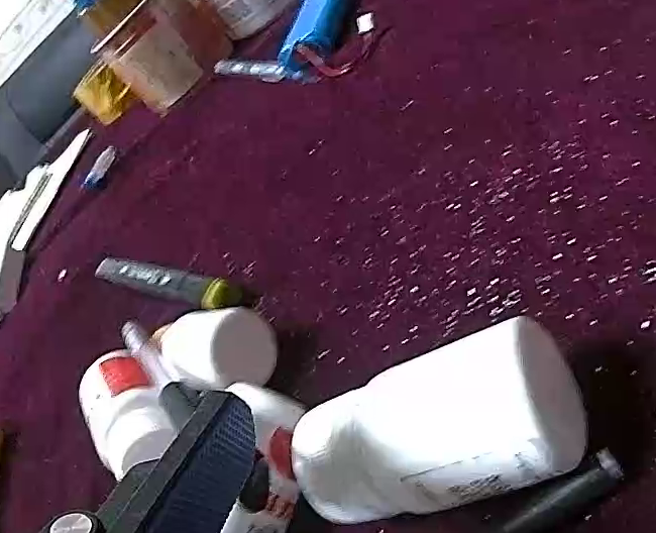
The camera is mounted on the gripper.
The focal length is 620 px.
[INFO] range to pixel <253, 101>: 37.5 cm.
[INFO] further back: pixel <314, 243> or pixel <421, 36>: Pixel <421, 36>.
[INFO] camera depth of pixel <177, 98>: 46.5 cm.
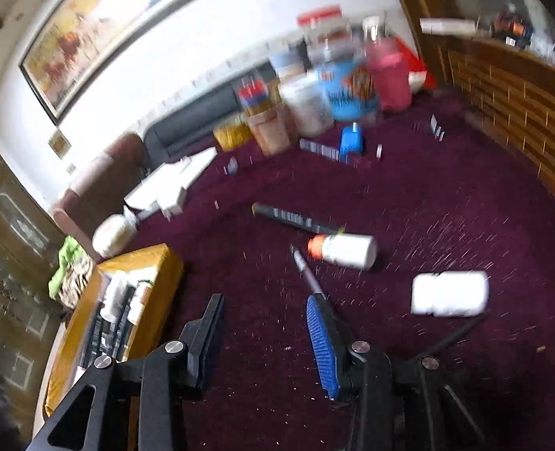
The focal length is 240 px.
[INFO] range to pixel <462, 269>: 17.2 cm.
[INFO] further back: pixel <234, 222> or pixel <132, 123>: Pixel <132, 123>.
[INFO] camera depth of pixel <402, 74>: 34.8 cm.
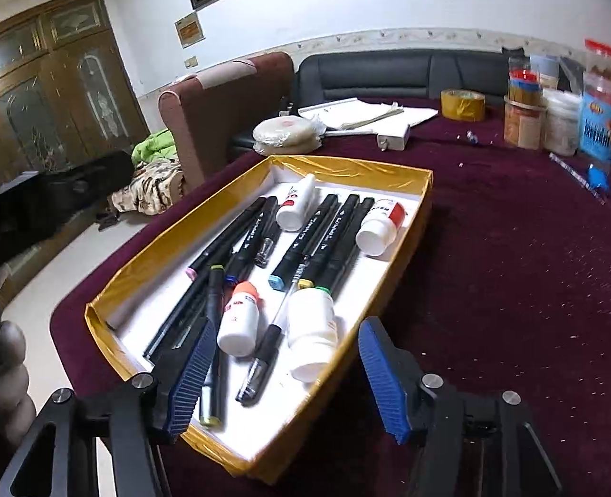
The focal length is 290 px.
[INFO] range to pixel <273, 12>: 153.1 cm.
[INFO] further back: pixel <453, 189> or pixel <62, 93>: Pixel <62, 93>.
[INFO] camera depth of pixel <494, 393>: 14.5 cm.
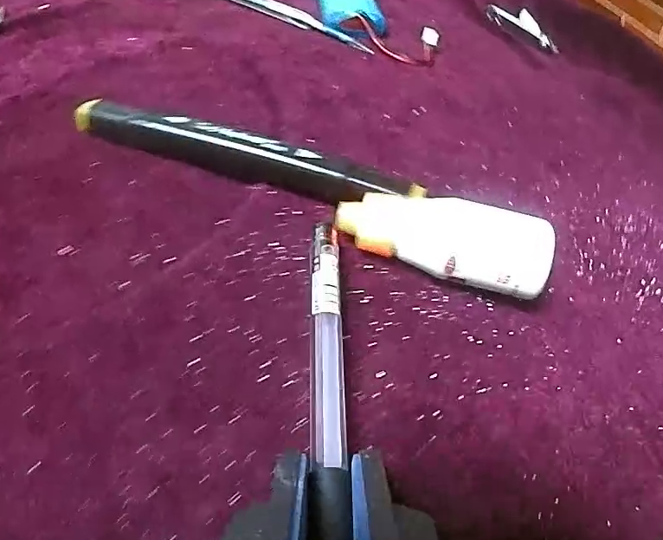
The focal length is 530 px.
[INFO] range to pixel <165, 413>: 13.7 cm.
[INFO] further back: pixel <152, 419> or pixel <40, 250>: Pixel <40, 250>.
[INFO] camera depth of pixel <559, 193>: 23.5 cm.
